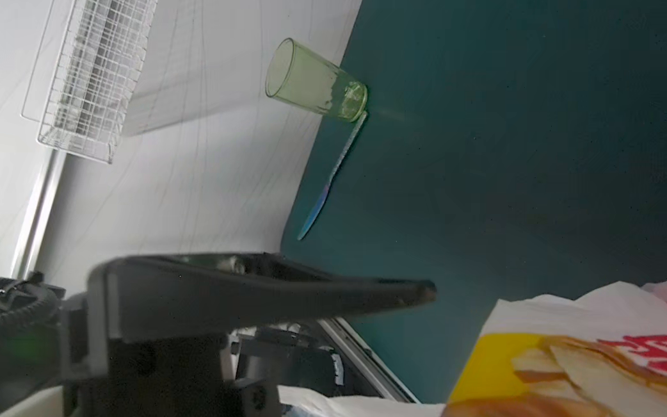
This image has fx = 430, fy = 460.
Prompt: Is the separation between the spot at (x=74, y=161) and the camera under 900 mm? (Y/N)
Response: Y

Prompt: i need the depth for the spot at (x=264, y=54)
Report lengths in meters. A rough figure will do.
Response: roughly 0.70 m

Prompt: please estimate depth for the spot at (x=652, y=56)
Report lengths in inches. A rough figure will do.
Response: roughly 14 in

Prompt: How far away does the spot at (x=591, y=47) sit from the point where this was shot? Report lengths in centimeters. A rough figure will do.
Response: roughly 40 cm

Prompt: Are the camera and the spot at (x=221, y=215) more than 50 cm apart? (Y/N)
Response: Y

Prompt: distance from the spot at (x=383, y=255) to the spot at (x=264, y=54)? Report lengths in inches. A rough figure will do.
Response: roughly 15 in

